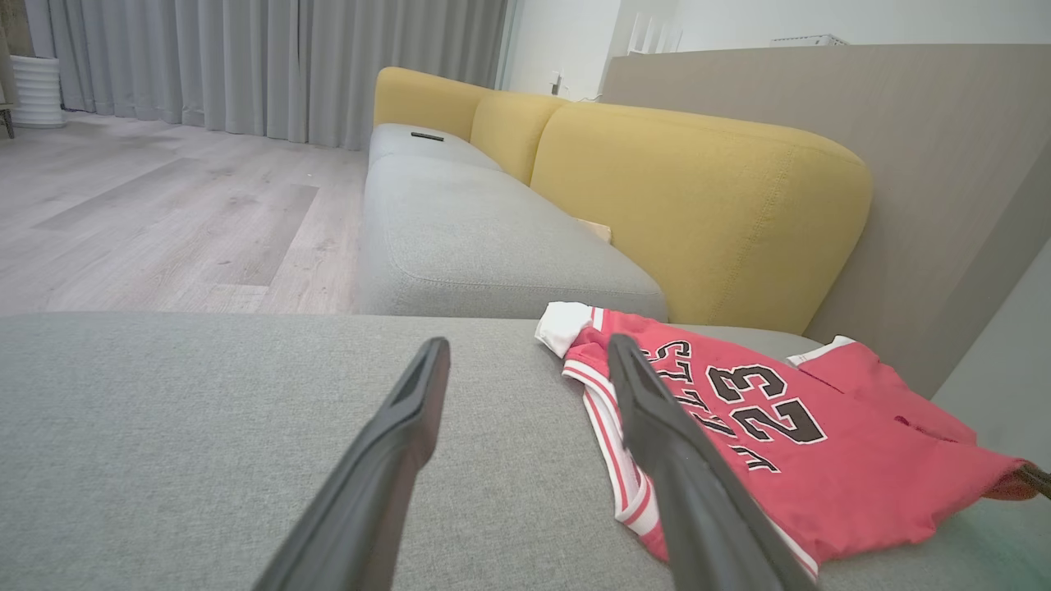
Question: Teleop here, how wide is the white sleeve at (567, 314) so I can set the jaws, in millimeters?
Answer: 39 mm

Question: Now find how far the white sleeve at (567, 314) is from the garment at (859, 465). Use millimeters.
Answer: 278 mm

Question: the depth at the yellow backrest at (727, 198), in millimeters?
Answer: 750 mm

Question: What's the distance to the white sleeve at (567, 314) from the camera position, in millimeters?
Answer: 389 mm

